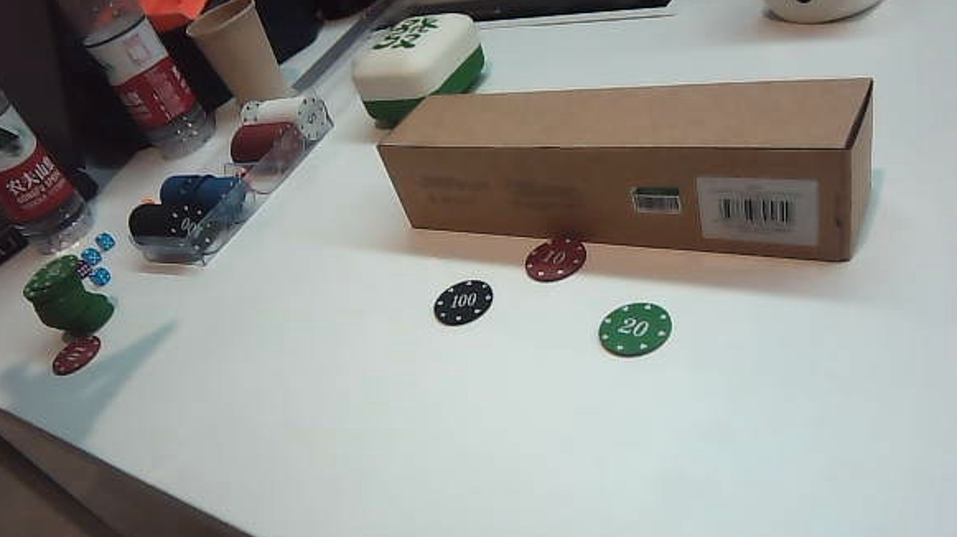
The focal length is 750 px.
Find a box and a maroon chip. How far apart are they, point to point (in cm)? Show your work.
Box: at (633, 165), depth ≈ 40.9 cm
Maroon chip: at (554, 259), depth ≈ 46.2 cm
Offset across the image ≈ 5.8 cm
Depth offset = 46.2 - 40.9 = 5.3 cm
Total distance = √(offset across the image² + depth offset²) = √(5.8² + 5.3²) = 7.9 cm
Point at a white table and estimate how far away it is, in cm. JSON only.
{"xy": [732, 513], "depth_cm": 31.1}
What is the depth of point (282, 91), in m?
0.80
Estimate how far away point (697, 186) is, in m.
0.40
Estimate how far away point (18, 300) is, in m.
0.67
